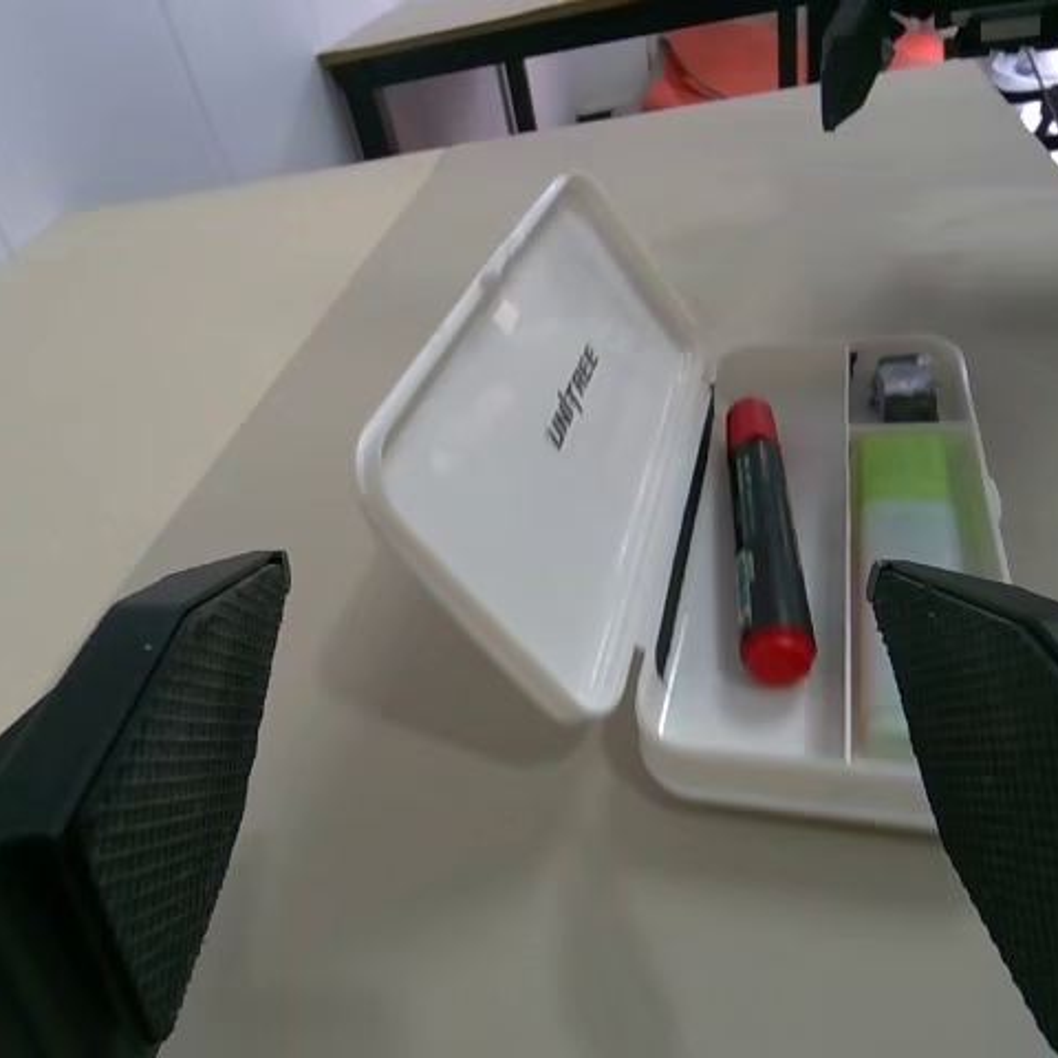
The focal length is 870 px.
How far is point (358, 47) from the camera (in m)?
1.156
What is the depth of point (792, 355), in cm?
30.9
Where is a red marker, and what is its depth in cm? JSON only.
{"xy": [774, 611], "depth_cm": 21.0}
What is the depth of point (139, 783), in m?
0.064
